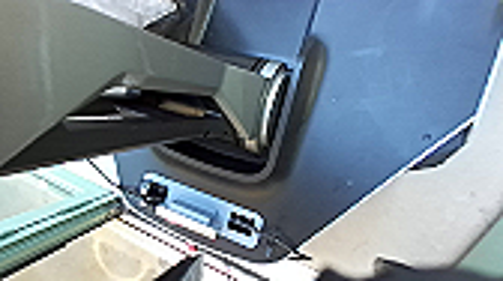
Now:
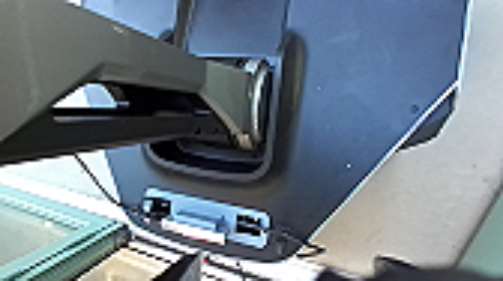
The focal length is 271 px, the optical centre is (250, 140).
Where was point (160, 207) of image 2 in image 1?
[156, 192]
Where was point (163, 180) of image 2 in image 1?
[163, 167]
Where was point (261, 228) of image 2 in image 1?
[254, 229]
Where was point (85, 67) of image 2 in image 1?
[103, 78]
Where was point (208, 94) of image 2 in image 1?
[221, 98]
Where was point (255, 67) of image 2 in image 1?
[273, 71]
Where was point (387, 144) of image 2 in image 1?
[392, 168]
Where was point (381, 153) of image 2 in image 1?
[384, 177]
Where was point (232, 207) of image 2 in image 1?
[227, 204]
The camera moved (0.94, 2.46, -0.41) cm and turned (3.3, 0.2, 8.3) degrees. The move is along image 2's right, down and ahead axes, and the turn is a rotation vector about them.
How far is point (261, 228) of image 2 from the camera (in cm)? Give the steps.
In image 1: (254, 229)
Lens distortion: small
With the camera's turn undone = (254, 229) rotated by (-3.3, -0.2, -8.3) degrees = (267, 245)
Shift in y = 245 − 228 = 17 px
Pixels from centre = 245 − 140 = 105 px
Depth = (focal length × move down − pixels from centre × move ahead) / shift = (271 × 2.46 − 105 × (-0.41)) / 17 = (666.66 − (-43.05)) / 17 = 709.71 / 17 = 41.7 cm
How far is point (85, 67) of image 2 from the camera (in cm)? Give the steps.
In image 1: (103, 78)
Lens distortion: small
With the camera's turn undone = (103, 78) rotated by (-3.3, -0.2, -8.3) degrees = (97, 116)
Shift in y = 116 − 67 = 49 px
Pixels from centre = 116 − 140 = -24 px
Depth = (focal length × move down − pixels from centre × move ahead) / shift = (271 × 2.46 − (-24) × (-0.41)) / 49 = (666.66 − 9.84) / 49 = 656.82 / 49 = 13.4 cm
